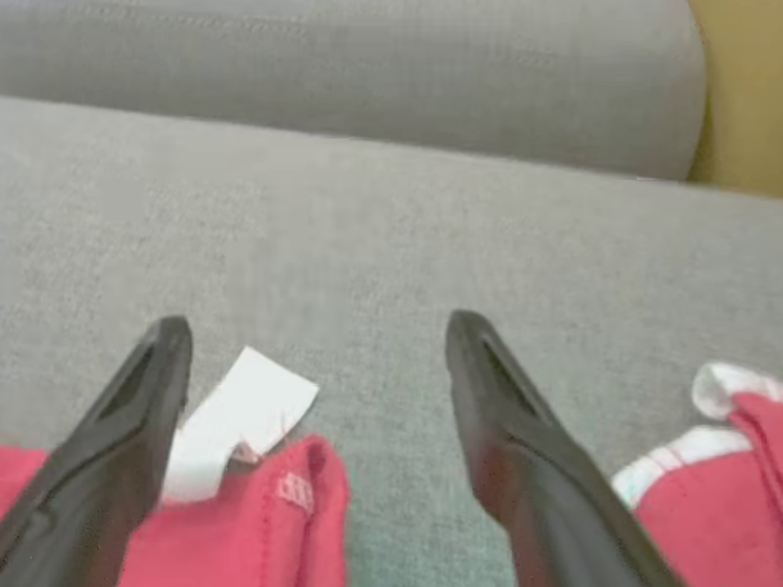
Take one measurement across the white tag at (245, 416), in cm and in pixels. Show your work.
Real size ≈ 4.8 cm
Edges: (177, 501), (284, 369)
Size in pixels = √((284 - 177)² + (501 - 369)²) = 170 px
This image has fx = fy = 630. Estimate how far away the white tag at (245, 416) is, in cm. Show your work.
Depth = focal length · real size / size in pixels = 630 · 4.8 / 170 = 17.8 cm
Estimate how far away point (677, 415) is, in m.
0.187
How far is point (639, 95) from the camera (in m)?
0.431
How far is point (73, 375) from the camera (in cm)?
18.2
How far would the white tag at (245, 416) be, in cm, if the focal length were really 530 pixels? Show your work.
Depth = focal length · real size / size in pixels = 530 · 4.8 / 170 = 15.0 cm
